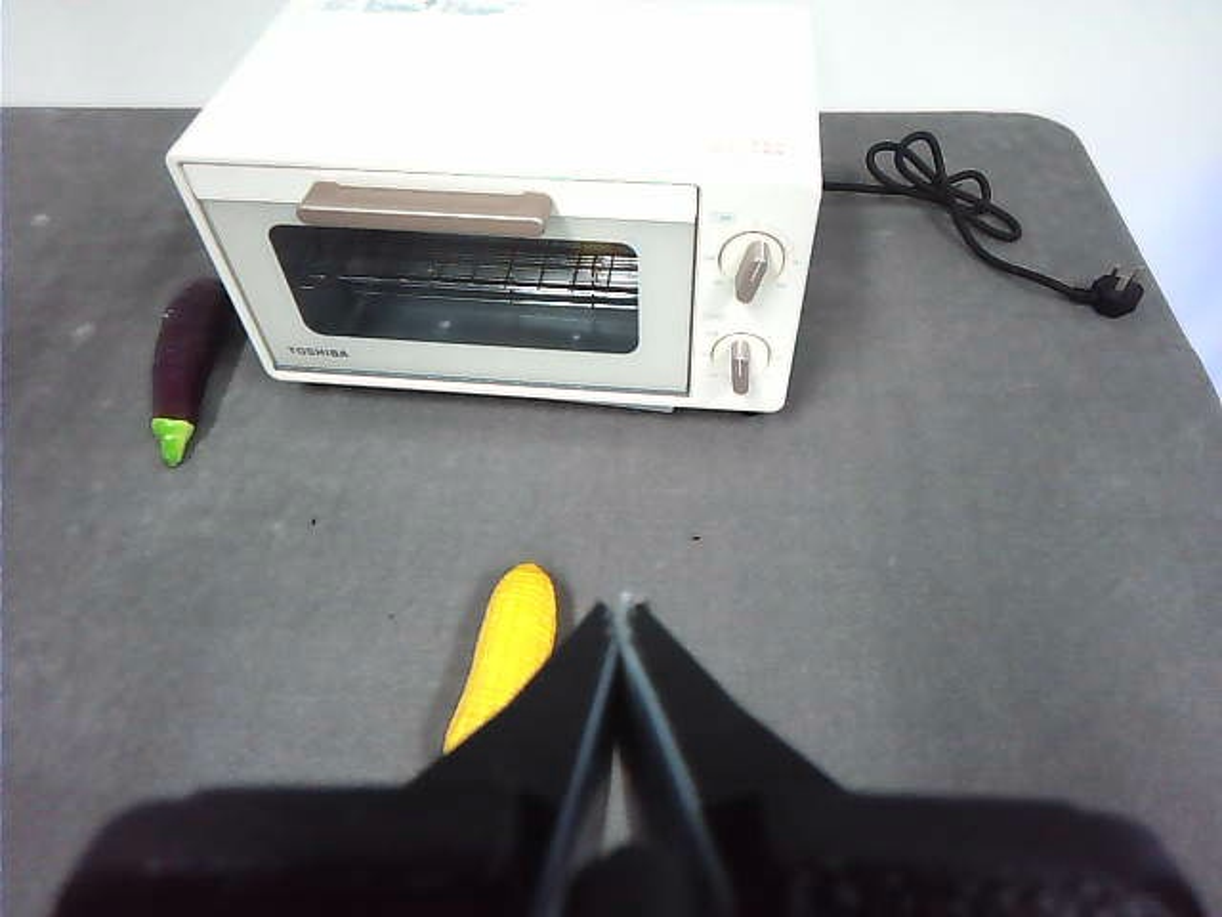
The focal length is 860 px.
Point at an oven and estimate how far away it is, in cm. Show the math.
Pixel: (516, 213)
Opposite edges: (188, 206), (816, 206)
Span in pixels = 816 − 188 = 628 px
Real span ≈ 35.5 cm
Depth = focal length × real span / span in pixels = 860 × 35.5 / 628 = 48.6 cm
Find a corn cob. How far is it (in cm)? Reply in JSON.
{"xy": [503, 652], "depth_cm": 45.2}
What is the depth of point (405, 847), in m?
0.053
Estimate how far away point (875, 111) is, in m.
0.888
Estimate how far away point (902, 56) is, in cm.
84.2
